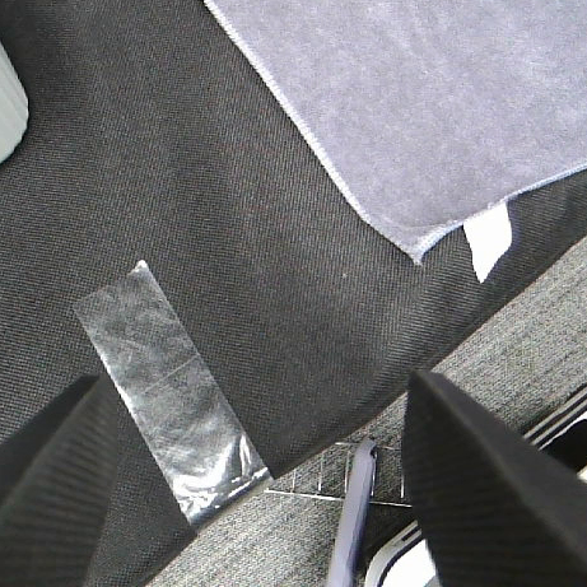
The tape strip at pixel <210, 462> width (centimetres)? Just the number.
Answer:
4.5
